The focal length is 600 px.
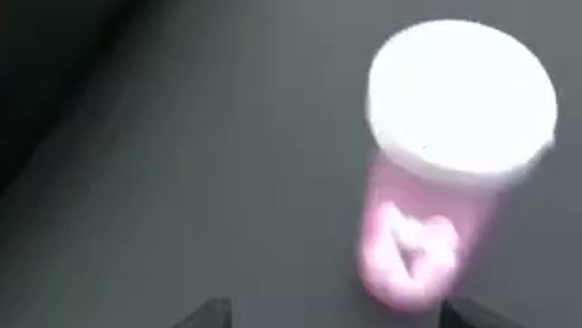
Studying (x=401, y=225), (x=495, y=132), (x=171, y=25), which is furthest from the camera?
(x=171, y=25)

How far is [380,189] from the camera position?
107 millimetres

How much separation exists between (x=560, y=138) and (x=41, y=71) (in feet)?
0.430

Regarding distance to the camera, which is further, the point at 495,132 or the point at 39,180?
the point at 39,180

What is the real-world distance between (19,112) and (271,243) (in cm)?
7.0

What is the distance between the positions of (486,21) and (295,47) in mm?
55

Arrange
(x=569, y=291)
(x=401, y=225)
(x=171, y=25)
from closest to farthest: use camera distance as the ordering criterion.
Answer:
(x=401, y=225) < (x=569, y=291) < (x=171, y=25)

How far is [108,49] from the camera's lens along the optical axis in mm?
172

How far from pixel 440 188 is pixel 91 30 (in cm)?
11.4

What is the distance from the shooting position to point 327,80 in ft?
0.538

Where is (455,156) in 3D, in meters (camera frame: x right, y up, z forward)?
(0.023, 0.001, 0.086)

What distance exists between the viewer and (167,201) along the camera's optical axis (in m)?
0.143

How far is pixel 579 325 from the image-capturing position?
4.93 inches

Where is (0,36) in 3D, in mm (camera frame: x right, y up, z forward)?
(-65, 28, 135)

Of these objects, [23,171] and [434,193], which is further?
[23,171]

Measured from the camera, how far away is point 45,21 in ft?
0.483

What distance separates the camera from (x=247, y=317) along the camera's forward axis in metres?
0.127

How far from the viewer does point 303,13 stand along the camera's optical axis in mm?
178

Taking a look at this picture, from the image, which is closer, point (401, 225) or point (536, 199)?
point (401, 225)

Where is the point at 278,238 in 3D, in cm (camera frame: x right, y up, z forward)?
(-0.3, -1.7, 13.8)

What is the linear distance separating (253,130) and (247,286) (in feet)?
0.140

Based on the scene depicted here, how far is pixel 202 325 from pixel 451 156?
0.145 feet

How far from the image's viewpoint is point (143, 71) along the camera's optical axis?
0.167 metres
